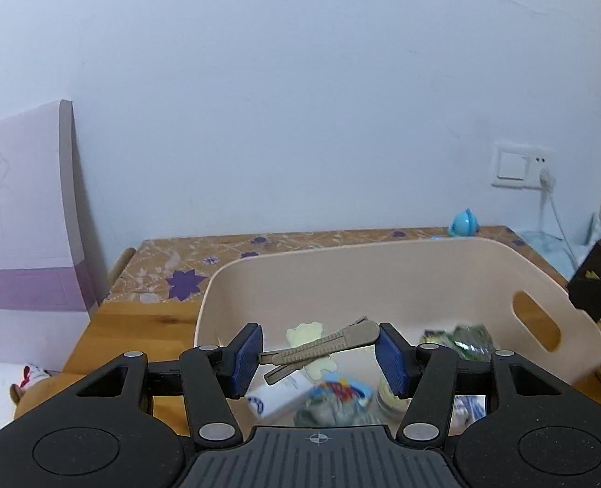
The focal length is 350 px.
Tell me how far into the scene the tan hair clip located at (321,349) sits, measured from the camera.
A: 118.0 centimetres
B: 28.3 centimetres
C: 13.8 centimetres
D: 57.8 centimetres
C: 13.8 centimetres
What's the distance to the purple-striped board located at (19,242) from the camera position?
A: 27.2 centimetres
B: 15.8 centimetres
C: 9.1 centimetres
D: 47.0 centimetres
D: 47.0 centimetres
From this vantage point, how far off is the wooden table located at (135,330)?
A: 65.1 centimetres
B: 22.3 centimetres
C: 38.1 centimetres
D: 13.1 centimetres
C: 38.1 centimetres
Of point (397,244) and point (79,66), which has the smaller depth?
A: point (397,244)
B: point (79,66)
A: point (397,244)
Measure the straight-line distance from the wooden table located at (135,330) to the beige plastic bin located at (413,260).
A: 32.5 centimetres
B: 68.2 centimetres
A: 32.5 centimetres
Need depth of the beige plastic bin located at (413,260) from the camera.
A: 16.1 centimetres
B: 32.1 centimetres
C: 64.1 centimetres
B: 32.1 centimetres
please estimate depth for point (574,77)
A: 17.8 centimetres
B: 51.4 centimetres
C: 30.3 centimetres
B: 51.4 centimetres
